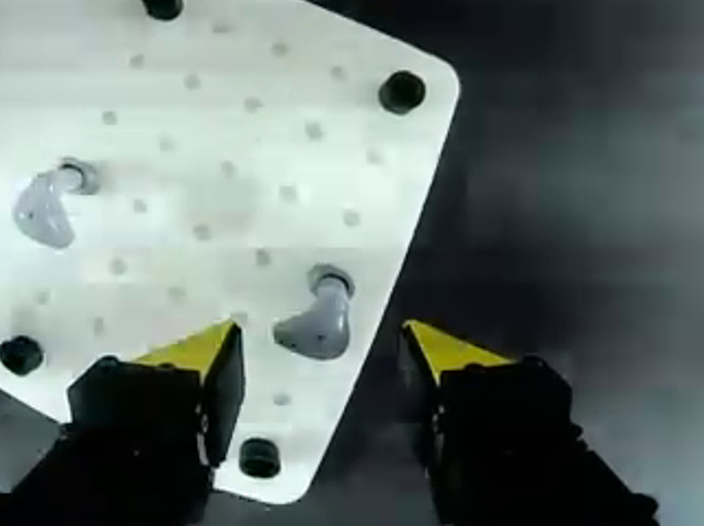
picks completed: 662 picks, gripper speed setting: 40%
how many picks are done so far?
662 picks have been completed.
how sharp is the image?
Soft and a bit blurry
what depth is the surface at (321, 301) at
0.11 m
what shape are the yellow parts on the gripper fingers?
Pointed, roughly triangular
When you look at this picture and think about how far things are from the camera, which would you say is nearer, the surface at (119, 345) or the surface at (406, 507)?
the surface at (119, 345)
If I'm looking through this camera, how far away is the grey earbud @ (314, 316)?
0.11 m
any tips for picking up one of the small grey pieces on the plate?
Grip it gently by the body and avoid squeezing hard, since it's small and curved.
